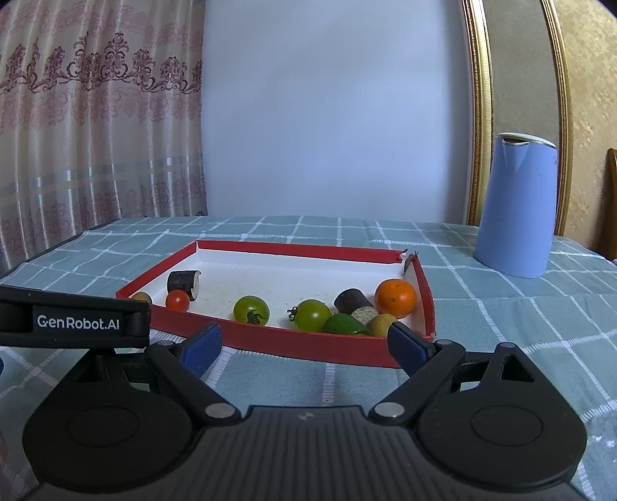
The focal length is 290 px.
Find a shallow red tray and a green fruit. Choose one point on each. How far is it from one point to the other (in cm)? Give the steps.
Shallow red tray: pixel (308, 347), depth ≈ 22.1 cm
Green fruit: pixel (343, 324), depth ≈ 23.0 cm
Offset in the image plane ≈ 3.3 cm
Depth offset = 23.0 − 22.1 = 0.9 cm
Distance = √(offset in the image plane² + depth offset²) = √(3.3² + 0.9²) = 3.4 cm
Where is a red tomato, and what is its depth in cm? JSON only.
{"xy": [176, 301], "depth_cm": 28.1}
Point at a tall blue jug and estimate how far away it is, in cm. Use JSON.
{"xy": [514, 207], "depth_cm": 36.0}
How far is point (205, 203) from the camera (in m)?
1.406
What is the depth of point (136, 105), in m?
0.910
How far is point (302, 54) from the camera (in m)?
0.992
